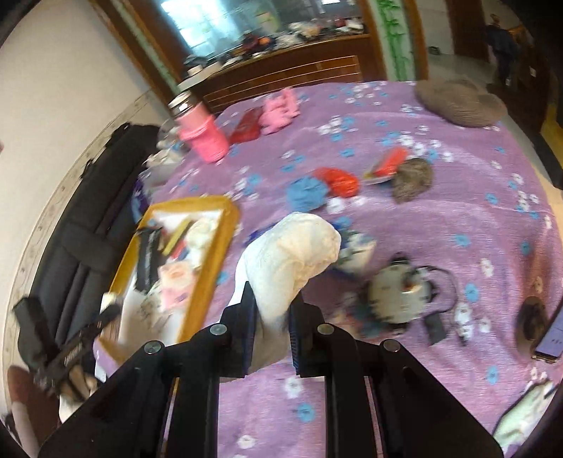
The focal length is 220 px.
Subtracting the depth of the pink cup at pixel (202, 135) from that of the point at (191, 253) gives -13 cm.
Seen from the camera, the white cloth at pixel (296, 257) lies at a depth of 10 cm.
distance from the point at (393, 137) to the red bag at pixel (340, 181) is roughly 18 cm
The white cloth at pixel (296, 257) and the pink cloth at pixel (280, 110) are 49 cm apart.
